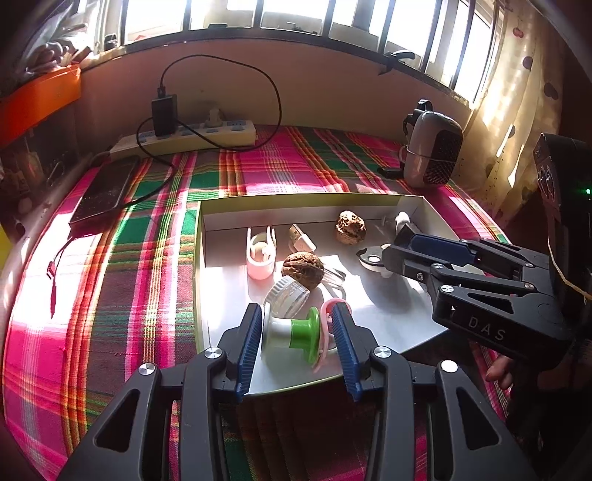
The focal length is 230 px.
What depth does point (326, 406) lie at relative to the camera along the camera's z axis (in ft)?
0.378

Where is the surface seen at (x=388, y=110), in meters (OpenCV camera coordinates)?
(0.229, -0.353, 0.456)

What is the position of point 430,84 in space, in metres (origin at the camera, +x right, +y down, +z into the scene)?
(0.359, -0.446, 0.406)

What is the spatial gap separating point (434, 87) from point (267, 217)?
2.013ft

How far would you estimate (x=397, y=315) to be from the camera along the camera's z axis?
0.543 ft

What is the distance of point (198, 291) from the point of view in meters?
0.125

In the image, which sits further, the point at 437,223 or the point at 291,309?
the point at 437,223

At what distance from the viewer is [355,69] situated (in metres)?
0.366

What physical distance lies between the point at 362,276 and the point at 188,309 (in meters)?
0.140

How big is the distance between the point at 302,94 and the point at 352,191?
0.937 ft

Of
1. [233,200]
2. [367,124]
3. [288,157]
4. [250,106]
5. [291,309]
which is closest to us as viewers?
[291,309]

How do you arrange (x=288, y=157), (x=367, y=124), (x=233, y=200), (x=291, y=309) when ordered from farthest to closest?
(x=367, y=124), (x=288, y=157), (x=233, y=200), (x=291, y=309)

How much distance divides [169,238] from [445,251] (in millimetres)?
237

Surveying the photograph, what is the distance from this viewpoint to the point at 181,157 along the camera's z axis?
0.969ft

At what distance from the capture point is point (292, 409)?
11.2cm

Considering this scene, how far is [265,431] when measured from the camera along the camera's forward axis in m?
0.100

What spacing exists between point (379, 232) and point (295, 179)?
12.4 centimetres

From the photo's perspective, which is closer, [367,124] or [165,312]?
[165,312]

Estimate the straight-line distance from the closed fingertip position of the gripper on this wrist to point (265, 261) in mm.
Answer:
50

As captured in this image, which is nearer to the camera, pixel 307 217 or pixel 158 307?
pixel 158 307

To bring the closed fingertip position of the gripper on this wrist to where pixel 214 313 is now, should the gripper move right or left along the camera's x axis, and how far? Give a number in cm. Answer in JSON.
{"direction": "left", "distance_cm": 5.6}

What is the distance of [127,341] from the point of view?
0.118 metres

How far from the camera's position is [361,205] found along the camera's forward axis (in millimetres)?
222

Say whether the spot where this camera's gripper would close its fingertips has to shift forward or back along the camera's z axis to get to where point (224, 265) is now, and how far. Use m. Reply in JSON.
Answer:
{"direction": "forward", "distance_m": 0.043}

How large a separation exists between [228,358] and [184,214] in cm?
17.7

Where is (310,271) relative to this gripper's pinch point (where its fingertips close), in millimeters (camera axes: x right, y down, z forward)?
(10, -21, 25)

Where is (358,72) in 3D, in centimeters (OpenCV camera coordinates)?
(13.7, -39.3, 37.4)
